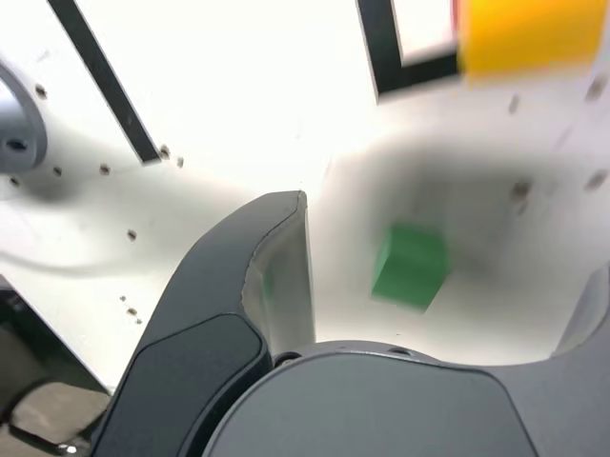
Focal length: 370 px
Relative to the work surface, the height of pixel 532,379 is 193 mm.
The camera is 234 mm above the work surface.
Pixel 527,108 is 0 mm above the work surface.
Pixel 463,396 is 198 mm above the work surface.
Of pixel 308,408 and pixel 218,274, pixel 218,274 is lower.
